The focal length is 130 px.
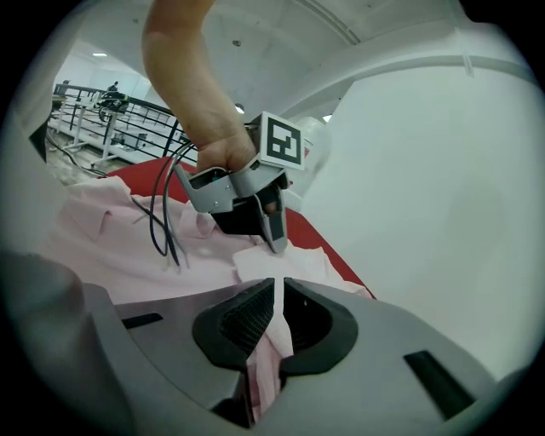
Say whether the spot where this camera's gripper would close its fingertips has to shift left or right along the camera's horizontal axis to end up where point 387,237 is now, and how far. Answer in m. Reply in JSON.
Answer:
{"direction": "right", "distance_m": 0.398}

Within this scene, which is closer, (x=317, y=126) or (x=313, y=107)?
(x=317, y=126)

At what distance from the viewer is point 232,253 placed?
197 millimetres

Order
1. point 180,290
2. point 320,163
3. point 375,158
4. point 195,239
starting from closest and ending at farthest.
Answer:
point 180,290, point 195,239, point 375,158, point 320,163

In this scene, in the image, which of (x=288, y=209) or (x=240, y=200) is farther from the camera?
(x=288, y=209)

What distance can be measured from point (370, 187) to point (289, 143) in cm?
52.6

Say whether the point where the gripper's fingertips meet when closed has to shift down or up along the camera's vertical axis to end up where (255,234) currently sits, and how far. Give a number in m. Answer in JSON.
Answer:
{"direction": "up", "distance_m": 0.027}

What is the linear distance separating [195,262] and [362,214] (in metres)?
0.581

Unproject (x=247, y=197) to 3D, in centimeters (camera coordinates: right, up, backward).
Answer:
(-3.8, 2.2, -15.2)

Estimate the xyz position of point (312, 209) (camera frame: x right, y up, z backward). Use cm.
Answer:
(20.2, 3.5, -74.2)

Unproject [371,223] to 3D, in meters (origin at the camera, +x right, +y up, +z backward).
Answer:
(0.368, -0.030, -0.445)

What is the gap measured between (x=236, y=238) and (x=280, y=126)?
19.7 centimetres

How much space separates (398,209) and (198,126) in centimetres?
58.7

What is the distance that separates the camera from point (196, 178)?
0.118m

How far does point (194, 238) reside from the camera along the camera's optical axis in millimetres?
168

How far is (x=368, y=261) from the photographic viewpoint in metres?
0.407

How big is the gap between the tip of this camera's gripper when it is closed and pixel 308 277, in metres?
0.164

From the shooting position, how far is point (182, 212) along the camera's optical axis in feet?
0.638

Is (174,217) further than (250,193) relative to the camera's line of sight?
Yes

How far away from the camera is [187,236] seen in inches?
6.35

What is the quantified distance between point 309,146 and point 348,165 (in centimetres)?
24.3

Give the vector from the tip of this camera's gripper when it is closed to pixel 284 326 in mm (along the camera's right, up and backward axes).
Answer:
(14, -74, -14)

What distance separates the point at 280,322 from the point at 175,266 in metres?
0.138

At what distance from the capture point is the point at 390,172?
0.423m

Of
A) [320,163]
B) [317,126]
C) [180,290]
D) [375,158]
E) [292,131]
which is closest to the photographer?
[180,290]

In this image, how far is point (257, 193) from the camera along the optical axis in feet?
0.494

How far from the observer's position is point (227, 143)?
120 mm
